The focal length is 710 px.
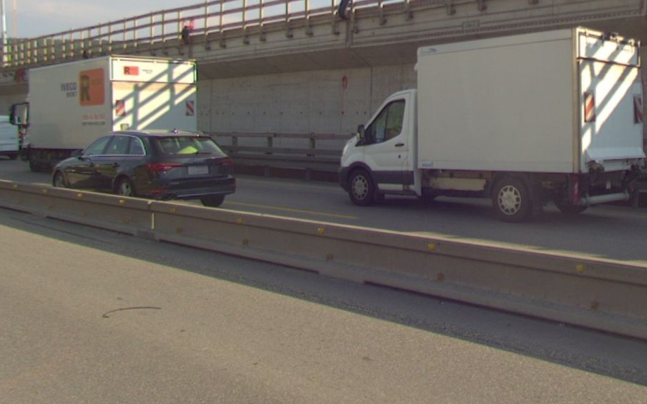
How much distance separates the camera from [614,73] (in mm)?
9654

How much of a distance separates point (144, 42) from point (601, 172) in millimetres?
26701

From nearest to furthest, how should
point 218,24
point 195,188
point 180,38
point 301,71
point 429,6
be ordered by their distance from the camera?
1. point 195,188
2. point 429,6
3. point 301,71
4. point 218,24
5. point 180,38

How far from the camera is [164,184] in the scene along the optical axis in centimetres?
1196

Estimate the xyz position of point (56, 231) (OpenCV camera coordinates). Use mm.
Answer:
(-3915, 384, 11558)

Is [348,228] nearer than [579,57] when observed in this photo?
No

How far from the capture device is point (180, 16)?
98.8 feet

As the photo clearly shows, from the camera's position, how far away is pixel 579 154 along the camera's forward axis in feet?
31.6

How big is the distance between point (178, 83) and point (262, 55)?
16.7ft

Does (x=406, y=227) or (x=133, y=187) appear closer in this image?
(x=406, y=227)

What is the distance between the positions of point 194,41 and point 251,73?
345 cm

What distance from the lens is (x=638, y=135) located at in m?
10.2

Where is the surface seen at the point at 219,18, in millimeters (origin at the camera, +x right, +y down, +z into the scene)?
(-3910, -6845, 27519)

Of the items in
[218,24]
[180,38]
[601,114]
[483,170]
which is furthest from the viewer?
[180,38]

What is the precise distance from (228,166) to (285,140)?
14317 mm

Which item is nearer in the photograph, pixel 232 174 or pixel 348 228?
pixel 348 228

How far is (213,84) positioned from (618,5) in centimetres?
1916

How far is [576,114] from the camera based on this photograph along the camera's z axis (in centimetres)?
963

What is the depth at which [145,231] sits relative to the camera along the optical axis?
10.1 meters

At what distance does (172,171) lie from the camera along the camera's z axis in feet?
39.1

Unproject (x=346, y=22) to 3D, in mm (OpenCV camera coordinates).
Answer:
(711, -5465, 21954)

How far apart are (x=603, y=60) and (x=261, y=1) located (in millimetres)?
17765

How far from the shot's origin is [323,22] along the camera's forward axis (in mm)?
22997
